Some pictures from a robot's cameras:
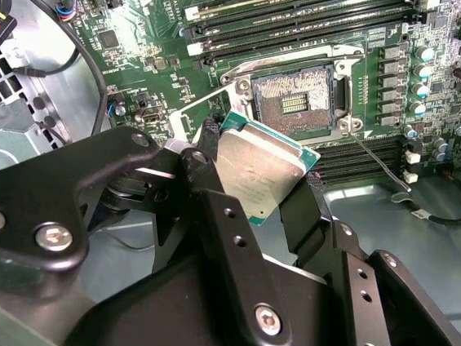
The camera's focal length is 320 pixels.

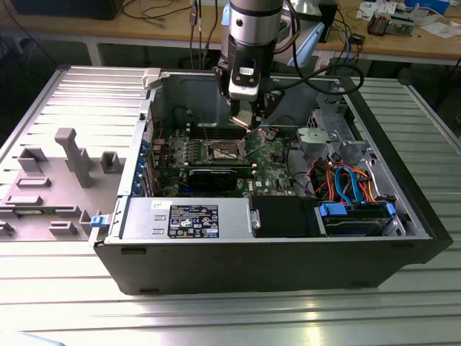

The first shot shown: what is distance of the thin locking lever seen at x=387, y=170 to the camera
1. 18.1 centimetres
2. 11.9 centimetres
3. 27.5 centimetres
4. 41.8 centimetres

3

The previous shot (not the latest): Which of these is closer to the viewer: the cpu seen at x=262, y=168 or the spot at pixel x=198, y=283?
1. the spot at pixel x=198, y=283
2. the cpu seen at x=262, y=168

1

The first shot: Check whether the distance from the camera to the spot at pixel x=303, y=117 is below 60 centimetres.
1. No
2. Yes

2

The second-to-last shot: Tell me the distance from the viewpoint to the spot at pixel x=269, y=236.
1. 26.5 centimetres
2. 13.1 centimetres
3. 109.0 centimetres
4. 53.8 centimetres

1

